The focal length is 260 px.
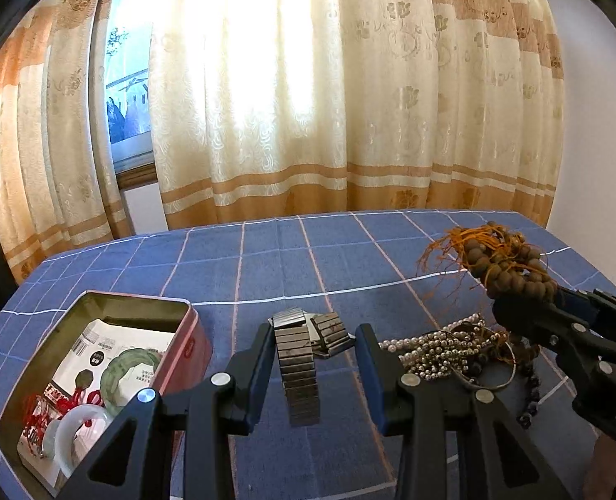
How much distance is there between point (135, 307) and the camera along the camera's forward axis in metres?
0.188

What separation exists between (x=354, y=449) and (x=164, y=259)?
1.061 ft

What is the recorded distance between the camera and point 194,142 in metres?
0.646

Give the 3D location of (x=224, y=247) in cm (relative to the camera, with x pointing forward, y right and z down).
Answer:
(34.2, -11.5, -0.5)

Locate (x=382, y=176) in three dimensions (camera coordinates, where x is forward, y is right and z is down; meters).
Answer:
(0.754, 0.232, -0.230)

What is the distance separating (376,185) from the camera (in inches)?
30.10

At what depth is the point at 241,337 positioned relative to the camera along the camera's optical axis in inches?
8.04

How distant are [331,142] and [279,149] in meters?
0.148

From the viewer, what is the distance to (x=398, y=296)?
24.3cm

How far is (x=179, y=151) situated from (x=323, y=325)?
2.306ft

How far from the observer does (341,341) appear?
0.112 meters

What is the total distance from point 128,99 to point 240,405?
1.637 meters

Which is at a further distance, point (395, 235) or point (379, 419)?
point (395, 235)

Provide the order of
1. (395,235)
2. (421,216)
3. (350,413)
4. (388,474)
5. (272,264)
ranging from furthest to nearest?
(421,216) > (395,235) > (272,264) > (350,413) > (388,474)

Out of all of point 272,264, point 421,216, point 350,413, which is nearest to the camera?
point 350,413

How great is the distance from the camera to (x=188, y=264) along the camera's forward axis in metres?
0.308

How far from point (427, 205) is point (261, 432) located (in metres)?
0.925

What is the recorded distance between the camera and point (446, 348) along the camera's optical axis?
16.2 centimetres

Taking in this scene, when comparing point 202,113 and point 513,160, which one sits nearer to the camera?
point 202,113

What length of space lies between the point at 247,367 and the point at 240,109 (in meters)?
0.674

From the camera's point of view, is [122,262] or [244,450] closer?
[244,450]

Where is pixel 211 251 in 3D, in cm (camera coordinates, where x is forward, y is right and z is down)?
(33.4, -13.1, 0.1)

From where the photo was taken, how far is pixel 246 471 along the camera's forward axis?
104 millimetres
